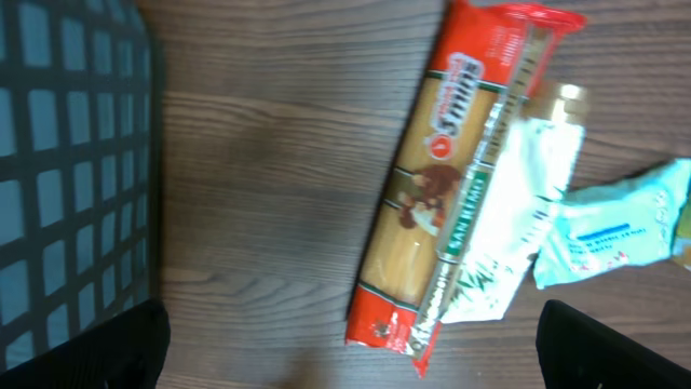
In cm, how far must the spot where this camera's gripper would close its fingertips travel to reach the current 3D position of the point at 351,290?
24.3

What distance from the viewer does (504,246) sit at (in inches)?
10.90

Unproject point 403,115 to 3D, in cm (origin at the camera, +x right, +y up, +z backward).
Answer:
(4.7, 6.7, -29.1)

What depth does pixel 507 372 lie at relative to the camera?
0.350 metres

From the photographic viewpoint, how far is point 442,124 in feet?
0.848

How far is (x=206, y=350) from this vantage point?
353 millimetres

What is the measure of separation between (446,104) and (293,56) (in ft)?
0.418

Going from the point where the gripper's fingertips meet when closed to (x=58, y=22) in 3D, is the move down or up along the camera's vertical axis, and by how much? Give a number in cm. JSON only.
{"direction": "up", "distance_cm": 11.3}

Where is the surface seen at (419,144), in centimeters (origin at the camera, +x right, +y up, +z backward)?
(5.6, 3.9, -27.0)

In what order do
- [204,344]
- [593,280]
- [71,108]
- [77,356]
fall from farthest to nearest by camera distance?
[204,344] > [593,280] > [71,108] > [77,356]

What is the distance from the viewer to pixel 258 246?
1.062ft

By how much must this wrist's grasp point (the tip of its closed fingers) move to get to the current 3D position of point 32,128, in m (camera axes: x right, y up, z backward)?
(-0.137, 0.063, -0.058)

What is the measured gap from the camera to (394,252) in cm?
28.8

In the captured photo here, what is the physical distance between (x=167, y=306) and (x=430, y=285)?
0.253 m

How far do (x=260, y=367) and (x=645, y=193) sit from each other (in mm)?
380

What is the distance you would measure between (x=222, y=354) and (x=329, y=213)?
0.615ft

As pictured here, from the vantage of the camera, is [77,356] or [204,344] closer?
[77,356]

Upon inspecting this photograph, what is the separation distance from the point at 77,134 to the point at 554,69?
0.330 metres

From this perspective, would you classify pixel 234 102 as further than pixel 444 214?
Yes

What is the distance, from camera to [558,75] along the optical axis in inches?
11.02

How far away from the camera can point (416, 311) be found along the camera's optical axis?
0.289 metres

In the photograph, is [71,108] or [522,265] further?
[522,265]

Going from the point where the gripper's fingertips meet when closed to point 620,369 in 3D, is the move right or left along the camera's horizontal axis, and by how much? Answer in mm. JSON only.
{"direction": "right", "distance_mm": 50}

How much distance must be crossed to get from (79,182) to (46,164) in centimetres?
2.6

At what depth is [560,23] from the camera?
0.772 feet

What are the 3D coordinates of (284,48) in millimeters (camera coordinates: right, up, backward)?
(-50, 118, -281)

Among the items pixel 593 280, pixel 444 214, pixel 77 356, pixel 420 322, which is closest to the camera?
pixel 77 356
